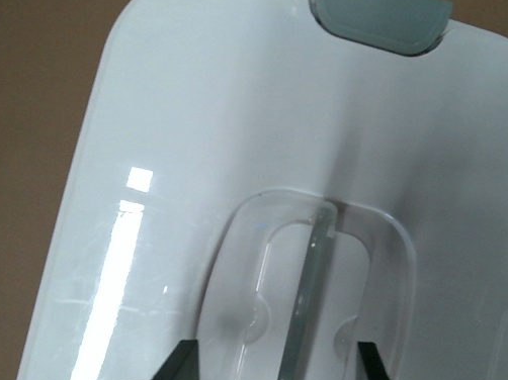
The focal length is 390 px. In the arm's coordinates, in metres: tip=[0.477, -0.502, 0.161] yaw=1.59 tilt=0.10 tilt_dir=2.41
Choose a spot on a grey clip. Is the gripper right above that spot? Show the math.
Grey clip: at (377, 14)
Where the gripper would land: (276, 332)
Gap right in the picture: about 0.054 m
Gap up in the picture: about 0.163 m
Picture right, in the arm's axes = (cos(yaw), sin(yaw)) = (cos(1.59), sin(1.59)) = (-0.019, 1.000)
Picture up, in the arm's axes = (-sin(yaw), cos(yaw)) = (-1.000, -0.019)
Move = gap right * picture right + gap up * picture up = 0.054 * (-0.019, 1.000) + 0.163 * (-1.000, -0.019) = (-0.164, 0.051) m
New position = tip + move = (0.477, -0.502) + (-0.164, 0.051) = (0.313, -0.451) m
Length of the move = sqrt((-0.164)^2 + 0.051^2) = 0.172 m
Lined up (within 0.02 m)? 0.172 >= 0.02, so no
